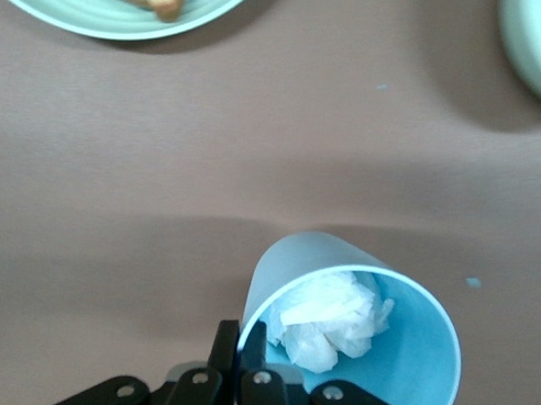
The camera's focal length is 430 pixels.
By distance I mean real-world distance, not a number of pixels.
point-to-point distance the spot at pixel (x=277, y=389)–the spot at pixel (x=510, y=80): 22.9 cm
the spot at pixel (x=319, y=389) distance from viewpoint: 11.3 cm
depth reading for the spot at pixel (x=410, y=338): 16.8 cm
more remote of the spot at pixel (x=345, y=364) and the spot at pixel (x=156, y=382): the spot at pixel (x=156, y=382)
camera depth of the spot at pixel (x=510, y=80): 24.9 cm
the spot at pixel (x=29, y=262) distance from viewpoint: 25.9 cm
